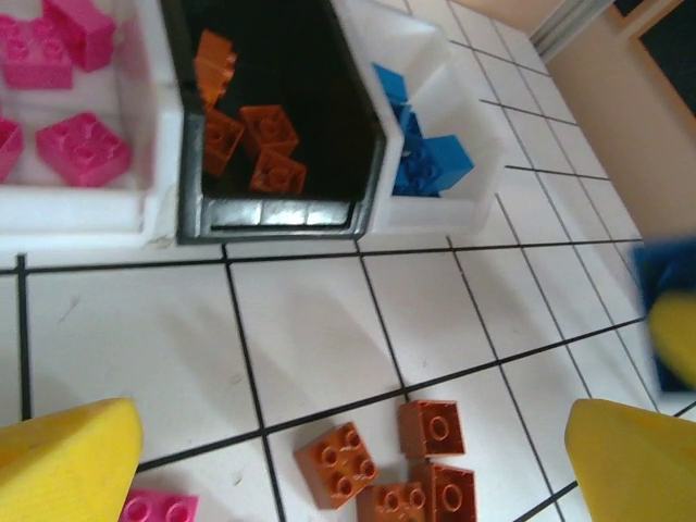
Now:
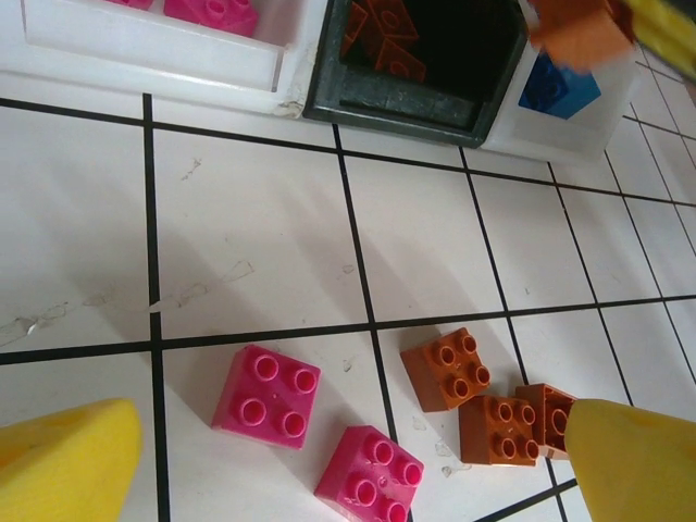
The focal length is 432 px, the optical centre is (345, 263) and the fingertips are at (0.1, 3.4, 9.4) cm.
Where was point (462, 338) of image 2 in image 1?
[347, 434]
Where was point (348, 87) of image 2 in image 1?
[216, 212]
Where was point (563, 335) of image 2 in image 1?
[464, 400]
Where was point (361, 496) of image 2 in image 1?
out of view
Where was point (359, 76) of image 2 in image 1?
[226, 201]
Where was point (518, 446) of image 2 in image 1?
out of view
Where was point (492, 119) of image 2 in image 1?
[368, 212]
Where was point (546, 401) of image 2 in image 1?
[436, 480]
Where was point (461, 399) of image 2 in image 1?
[347, 497]
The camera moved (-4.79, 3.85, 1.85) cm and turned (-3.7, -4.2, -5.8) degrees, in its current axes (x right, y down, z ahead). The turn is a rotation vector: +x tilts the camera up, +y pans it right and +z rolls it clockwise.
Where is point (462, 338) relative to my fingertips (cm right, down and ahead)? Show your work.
Same point in image 1: (347, 434)
Lens distortion: small
With the camera's turn undone = (347, 434) rotated by (3.7, 4.2, 5.8) degrees = (363, 404)
Shift in x = 363 - 462 = -99 px
Pixels from centre = 363 - 345 = 18 px
Depth = (focal length * move right - pixels from centre * move ahead) / shift = (432 * (-4.79) - 18 * 1.85) / (-99) = (-2069.28 - 33.3) / (-99) = -2102.58 / (-99) = 21.2 cm
Right of the camera = (x - centre x) * depth / focal length = (462 - 345) * 21.2 / 432 = 5.7 cm
Down from the camera = (y - centre y) * depth / focal length = (338 - 263) * 21.2 / 432 = 3.7 cm
From the fingertips = (right, down, depth) - fingertips = (5.7, 3.7, 21.2) - (0.1, 3.4, 9.4) = (5.6, 0.3, 11.8) cm
Is that point where the fingertips would close? no
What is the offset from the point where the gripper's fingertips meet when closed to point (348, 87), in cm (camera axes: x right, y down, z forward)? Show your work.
Same point in image 1: (216, 212)
Lens distortion: small
With the camera's turn undone = (216, 212) rotated by (3.7, 4.2, 5.8) degrees = (256, 174)
Shift in x = 256 - 348 = -92 px
Pixels from centre = 256 - 345 = -89 px
Depth = (focal length * move right - pixels from centre * move ahead) / shift = (432 * (-4.79) - (-89) * 1.85) / (-92) = (-2069.28 - (-164.65)) / (-92) = -1904.63 / (-92) = 20.7 cm
Right of the camera = (x - centre x) * depth / focal length = (348 - 345) * 20.7 / 432 = 0.1 cm
Down from the camera = (y - centre y) * depth / focal length = (87 - 263) * 20.7 / 432 = -8.4 cm
From the fingertips = (right, down, depth) - fingertips = (0.1, -8.4, 20.7) - (0.1, 3.4, 9.4) = (0.0, -11.8, 11.3) cm
Is that point where the fingertips would close? no
